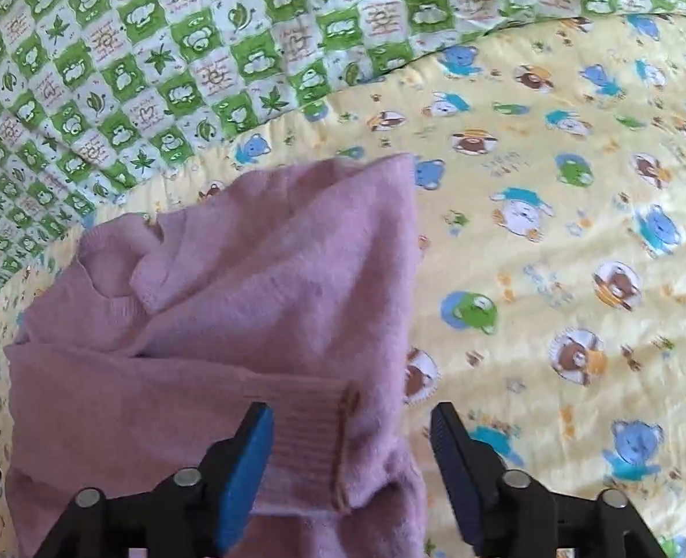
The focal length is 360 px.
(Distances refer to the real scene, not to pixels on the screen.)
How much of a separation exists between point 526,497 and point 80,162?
0.45 meters

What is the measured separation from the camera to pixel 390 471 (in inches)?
5.58

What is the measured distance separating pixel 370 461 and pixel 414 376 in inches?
2.02

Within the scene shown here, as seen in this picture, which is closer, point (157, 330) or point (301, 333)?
point (301, 333)

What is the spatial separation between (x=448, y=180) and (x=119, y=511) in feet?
0.72

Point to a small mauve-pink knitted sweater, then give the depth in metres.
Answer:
(250, 307), 0.190 metres

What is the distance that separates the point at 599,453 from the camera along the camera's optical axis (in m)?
0.12

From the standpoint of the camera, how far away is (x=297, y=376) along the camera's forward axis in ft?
0.53

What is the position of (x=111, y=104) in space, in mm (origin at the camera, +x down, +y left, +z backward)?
(-176, 222, -262)

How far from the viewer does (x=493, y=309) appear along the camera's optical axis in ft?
0.56

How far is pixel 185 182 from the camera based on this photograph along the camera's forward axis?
0.32m

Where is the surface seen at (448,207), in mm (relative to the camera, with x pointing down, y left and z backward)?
(-42, -60, -196)

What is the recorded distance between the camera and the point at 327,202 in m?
0.19

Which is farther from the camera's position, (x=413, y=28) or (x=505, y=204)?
(x=413, y=28)

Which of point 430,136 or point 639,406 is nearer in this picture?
point 639,406

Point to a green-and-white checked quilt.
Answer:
[152, 70]

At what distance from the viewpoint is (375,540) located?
5.00 inches

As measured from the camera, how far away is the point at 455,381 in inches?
6.46

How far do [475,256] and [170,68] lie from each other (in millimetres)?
297
